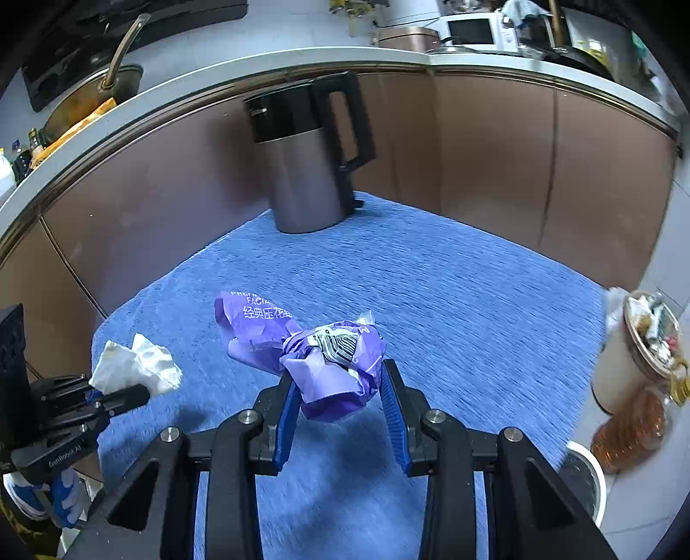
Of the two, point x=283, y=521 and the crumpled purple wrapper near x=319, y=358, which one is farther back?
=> Point x=283, y=521 is further.
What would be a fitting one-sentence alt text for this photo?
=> Two black grippers hold a crumpled purple wrapper and a white tissue over a blue-covered table with a kettle on it in a kitchen.
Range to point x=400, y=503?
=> About 13.5 centimeters.
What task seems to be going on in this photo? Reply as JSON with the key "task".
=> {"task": "picking up crumpled litter to clear a table"}
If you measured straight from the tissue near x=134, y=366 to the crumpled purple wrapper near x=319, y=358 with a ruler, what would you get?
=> Straight line: 15.9 centimeters.
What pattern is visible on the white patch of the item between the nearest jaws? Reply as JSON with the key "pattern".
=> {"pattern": "black stripes, like a barcode"}
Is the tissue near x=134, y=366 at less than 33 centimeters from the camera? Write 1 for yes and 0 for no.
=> 1
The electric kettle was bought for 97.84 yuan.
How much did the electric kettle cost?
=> The electric kettle cost 97.84 yuan.
